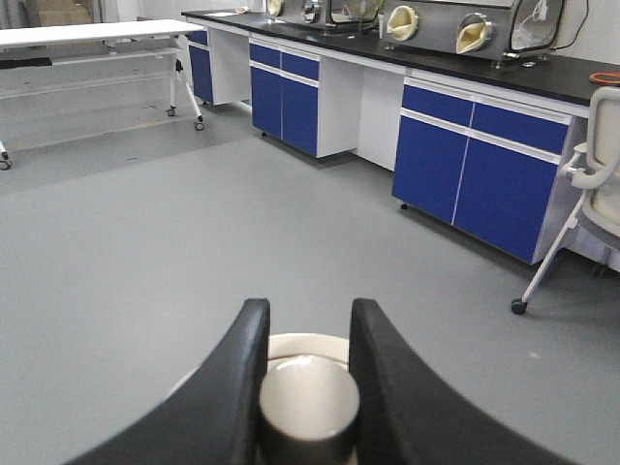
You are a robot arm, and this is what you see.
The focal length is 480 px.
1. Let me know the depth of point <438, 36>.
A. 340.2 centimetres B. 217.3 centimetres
B. 217.3 centimetres
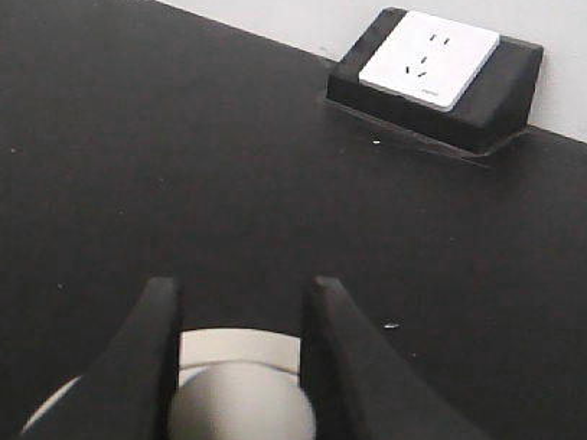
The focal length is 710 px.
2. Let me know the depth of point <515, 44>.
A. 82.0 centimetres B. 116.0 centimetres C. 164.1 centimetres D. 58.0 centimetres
D. 58.0 centimetres
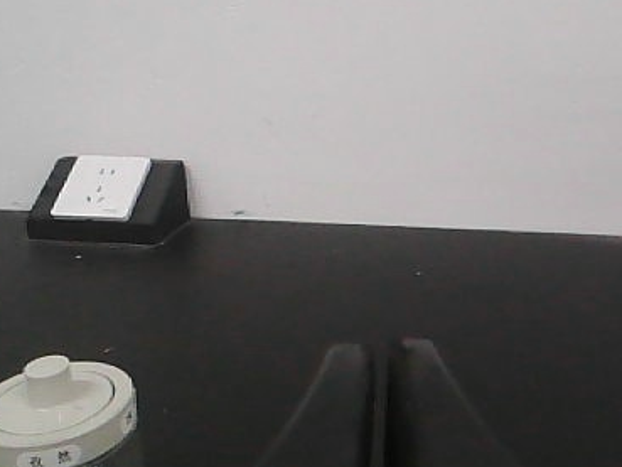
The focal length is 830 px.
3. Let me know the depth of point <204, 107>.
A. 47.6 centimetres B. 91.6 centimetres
B. 91.6 centimetres
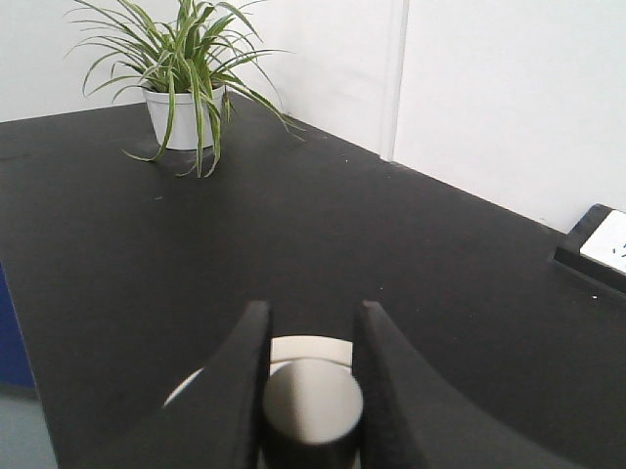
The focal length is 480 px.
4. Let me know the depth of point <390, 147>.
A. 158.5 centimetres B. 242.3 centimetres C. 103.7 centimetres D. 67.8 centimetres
C. 103.7 centimetres
